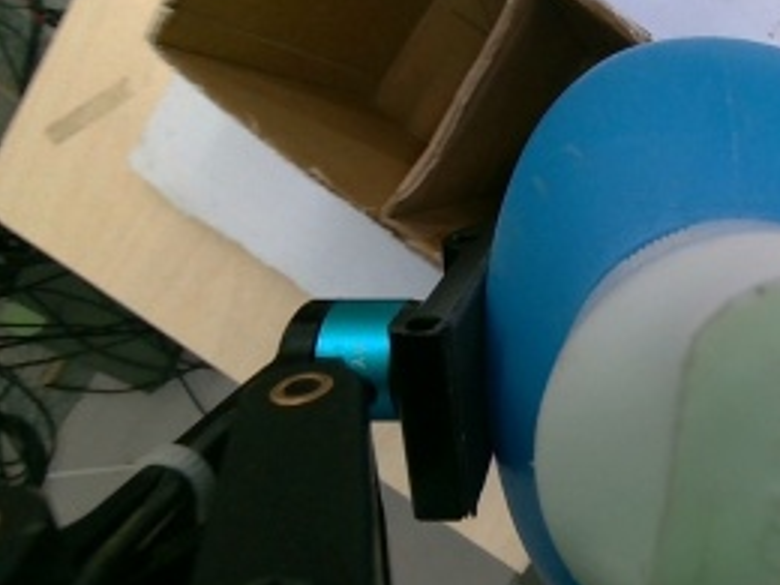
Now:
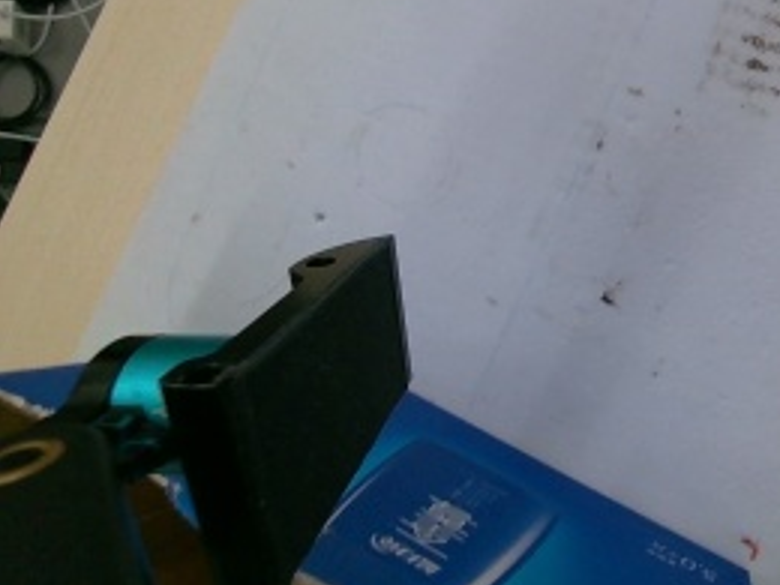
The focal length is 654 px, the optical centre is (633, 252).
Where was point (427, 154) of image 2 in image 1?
out of view
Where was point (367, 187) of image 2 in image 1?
out of view
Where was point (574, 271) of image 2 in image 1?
out of view
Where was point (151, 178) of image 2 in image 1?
out of view
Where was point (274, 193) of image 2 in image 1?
out of view
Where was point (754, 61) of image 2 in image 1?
out of view
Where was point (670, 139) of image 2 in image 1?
out of view
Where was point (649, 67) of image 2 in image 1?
out of view
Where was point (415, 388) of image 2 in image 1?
hidden
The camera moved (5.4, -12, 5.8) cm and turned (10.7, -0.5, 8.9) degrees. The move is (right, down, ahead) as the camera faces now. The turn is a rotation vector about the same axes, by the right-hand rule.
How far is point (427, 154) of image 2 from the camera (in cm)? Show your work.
In image 1: out of view, so can't triangulate
Depth by eye ≈ 33.0 cm
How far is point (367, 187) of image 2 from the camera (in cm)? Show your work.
In image 1: out of view, so can't triangulate
Depth by eye ≈ 33.2 cm
